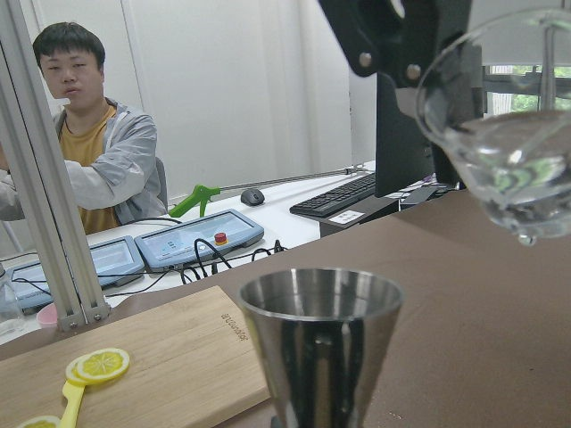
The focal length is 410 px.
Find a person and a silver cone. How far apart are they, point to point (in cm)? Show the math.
Person: pixel (89, 142), depth ≈ 135.2 cm
Silver cone: pixel (322, 339), depth ≈ 10.0 cm
Offset in the image plane ≈ 70.3 cm
Depth offset = 135.2 - 10.0 = 125.2 cm
Distance = √(offset in the image plane² + depth offset²) = √(70.3² + 125.2²) = 143.6 cm
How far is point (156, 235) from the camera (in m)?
1.118
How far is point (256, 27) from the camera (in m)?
2.671
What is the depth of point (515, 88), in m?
0.131
